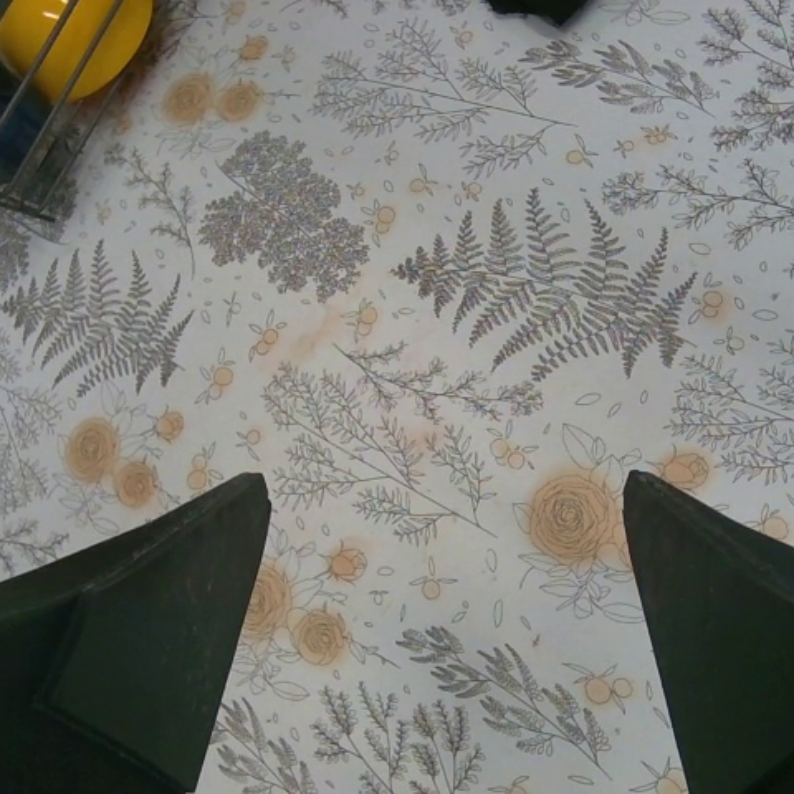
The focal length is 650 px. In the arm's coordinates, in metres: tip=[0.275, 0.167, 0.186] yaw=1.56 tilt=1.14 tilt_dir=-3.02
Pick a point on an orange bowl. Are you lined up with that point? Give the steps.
Orange bowl: at (14, 37)
Spot straight below the gripper: (547, 529)
Offset right in the image ≈ -0.301 m
Offset up in the image ≈ 0.289 m
Image right, in the arm's axes = (cos(yaw), sin(yaw)) = (cos(1.56), sin(1.56)) = (0.011, 1.000)
Image up, in the arm's axes = (-sin(yaw), cos(yaw)) = (-1.000, 0.011)
Move = offset right * image right + offset up * image up = -0.301 * (0.011, 1.000) + 0.289 * (-1.000, 0.011) = (-0.292, -0.298) m
New position = tip + move = (0.275, 0.167) + (-0.292, -0.298) = (-0.017, -0.131) m
Length of the move = sqrt((-0.292)^2 + (-0.298)^2) = 0.417 m
Lined up (within 0.02 m)? 0.417 >= 0.02, so no
